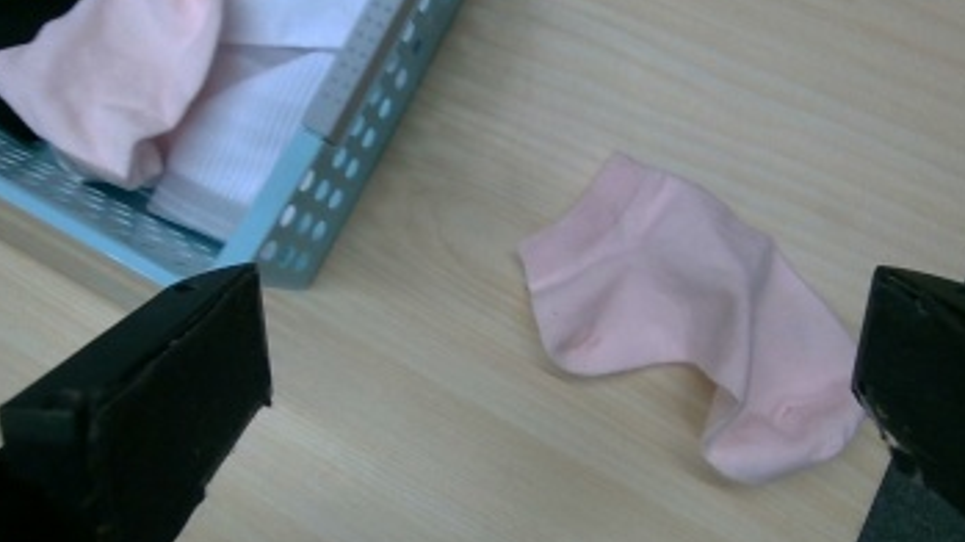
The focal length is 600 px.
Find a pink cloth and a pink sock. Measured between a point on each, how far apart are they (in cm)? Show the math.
Pink cloth: at (100, 81), depth ≈ 26.1 cm
Pink sock: at (667, 286), depth ≈ 25.3 cm
Offset in the image plane ≈ 26.1 cm
Depth offset = 26.1 - 25.3 = 0.8 cm
Straight-line distance = √(offset in the image plane² + depth offset²) = √(26.1² + 0.8²) = 26.1 cm
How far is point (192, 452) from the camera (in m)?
0.070
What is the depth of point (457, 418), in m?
0.257
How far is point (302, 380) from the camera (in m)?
0.267
